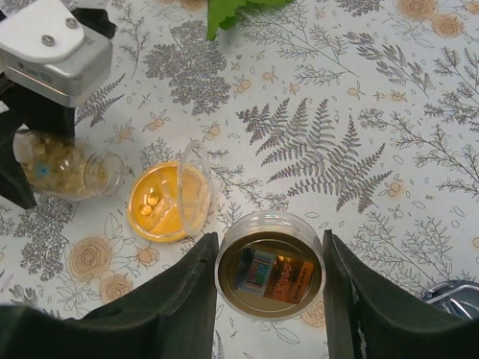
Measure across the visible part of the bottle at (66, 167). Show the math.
Actual size ≈ 4.8 cm
Edge pixels: (61, 198), (72, 138)
Size in pixels = √((72 − 61)² + (198 − 138)²) = 61 px
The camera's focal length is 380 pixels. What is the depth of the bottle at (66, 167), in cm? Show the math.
Distance from the camera = focal length × actual size / size in pixels = 380 × 4.8 / 61 = 29.9 cm
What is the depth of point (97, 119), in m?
0.392
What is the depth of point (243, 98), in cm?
37.9
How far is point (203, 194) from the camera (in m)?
0.334
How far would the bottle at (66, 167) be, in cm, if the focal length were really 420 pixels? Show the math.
Distance from the camera = focal length × actual size / size in pixels = 420 × 4.8 / 61 = 33.0 cm
